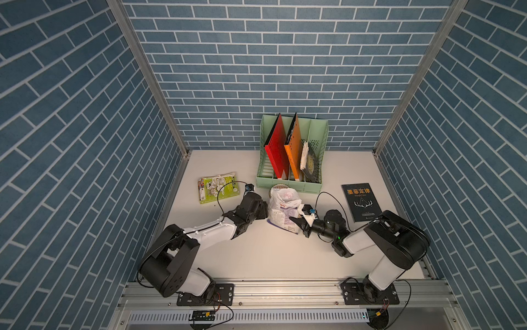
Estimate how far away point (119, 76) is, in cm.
73.4
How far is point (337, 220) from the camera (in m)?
0.708
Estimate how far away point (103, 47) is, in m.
0.675
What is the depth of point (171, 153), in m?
1.116
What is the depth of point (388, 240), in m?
0.491
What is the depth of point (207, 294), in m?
0.649
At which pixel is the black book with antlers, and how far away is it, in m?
(363, 206), 0.985 m
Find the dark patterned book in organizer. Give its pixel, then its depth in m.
(312, 173), 0.995 m
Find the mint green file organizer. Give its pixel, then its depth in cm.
(315, 130), 105.0 cm
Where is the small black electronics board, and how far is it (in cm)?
(206, 314), 72.4 cm
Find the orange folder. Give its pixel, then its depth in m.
(294, 152), 0.925 m
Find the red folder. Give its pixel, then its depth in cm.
(276, 151), 86.4 cm
